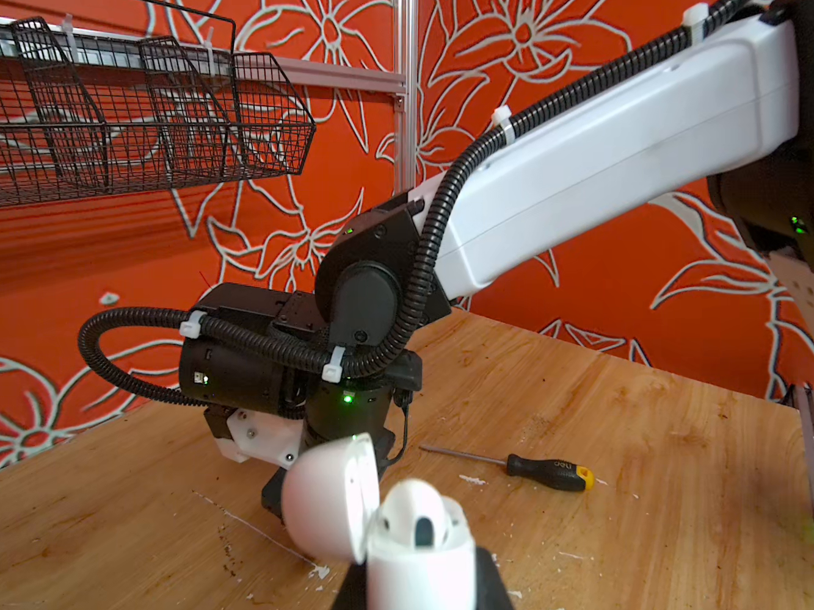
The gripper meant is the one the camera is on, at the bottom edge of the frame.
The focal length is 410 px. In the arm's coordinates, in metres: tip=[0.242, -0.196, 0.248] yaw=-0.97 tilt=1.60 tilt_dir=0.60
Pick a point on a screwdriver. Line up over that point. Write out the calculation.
Screwdriver: pixel (551, 473)
Going straight down, the gripper lands at: (413, 575)
Error right in the picture ≈ 0.143 m
Error up in the picture ≈ 0.268 m
Picture right, in the arm's axes = (cos(yaw), sin(yaw)) = (cos(-0.97), sin(-0.97)) = (0.565, -0.825)
Picture up, in the arm's axes = (-sin(yaw), cos(yaw)) = (0.825, 0.565)
Move = error right · picture right + error up · picture up = 0.143 · (0.565, -0.825) + 0.268 · (0.825, 0.565) = (0.302, 0.033) m
Goal = tip + move = (0.242, -0.196) + (0.302, 0.033) = (0.544, -0.163) m
Length of the move = √(0.302² + 0.033²) = 0.304 m
Lined up to begin with (within 0.02 m)? 0.304 ≥ 0.02, so no
